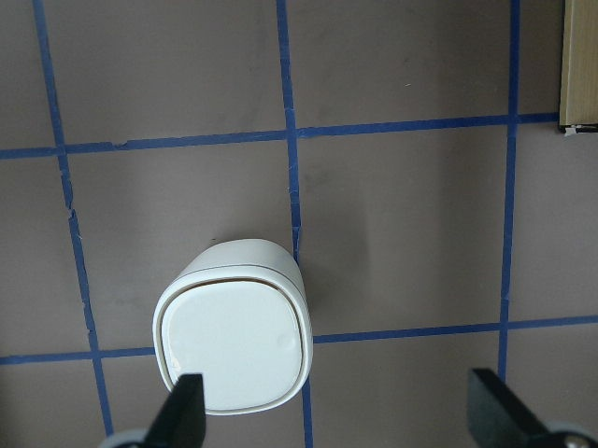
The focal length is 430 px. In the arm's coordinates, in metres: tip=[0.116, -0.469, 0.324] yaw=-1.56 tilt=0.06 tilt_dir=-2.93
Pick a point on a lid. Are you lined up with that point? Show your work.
Lid: at (231, 331)
Spot straight below the gripper: (309, 234)
Gap right in the picture ≈ -0.069 m
Gap up in the picture ≈ -0.054 m
Picture right, in the arm's axes = (cos(yaw), sin(yaw)) = (cos(-1.56), sin(-1.56)) = (0.011, -1.000)
Picture up, in the arm's axes = (-sin(yaw), cos(yaw)) = (1.000, 0.011)
Move = gap right * picture right + gap up * picture up = -0.069 * (0.011, -1.000) + (-0.054) * (1.000, 0.011) = (-0.055, 0.068) m
Target = tip + move = (0.116, -0.469) + (-0.055, 0.068) = (0.061, -0.401) m
Distance to move = sqrt((-0.055)^2 + 0.068^2) = 0.087 m
Lined up (within 0.02 m)? 0.087 >= 0.02, so no
